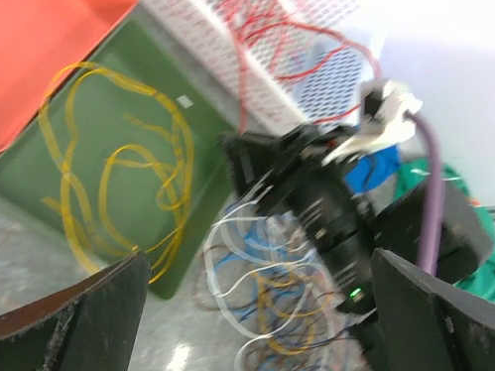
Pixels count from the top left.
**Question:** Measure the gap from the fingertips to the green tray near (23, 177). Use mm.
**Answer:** 282

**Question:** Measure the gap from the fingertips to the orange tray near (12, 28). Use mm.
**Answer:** 340

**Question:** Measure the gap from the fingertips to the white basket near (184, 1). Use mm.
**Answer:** 309

